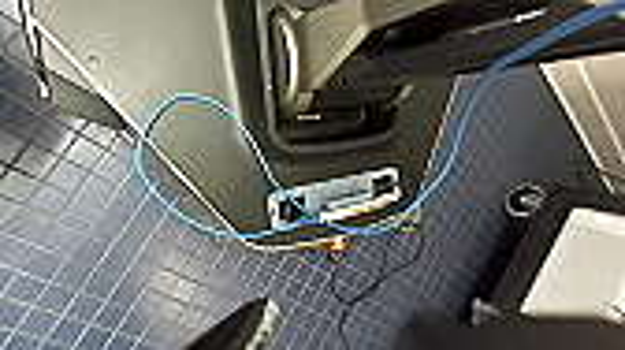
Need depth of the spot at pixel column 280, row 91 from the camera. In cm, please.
38
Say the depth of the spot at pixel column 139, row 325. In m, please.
0.70
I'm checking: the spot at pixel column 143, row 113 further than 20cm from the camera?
Yes
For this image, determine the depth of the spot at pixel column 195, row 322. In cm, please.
76
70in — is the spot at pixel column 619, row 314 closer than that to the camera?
Yes
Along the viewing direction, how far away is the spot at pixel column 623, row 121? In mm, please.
1193
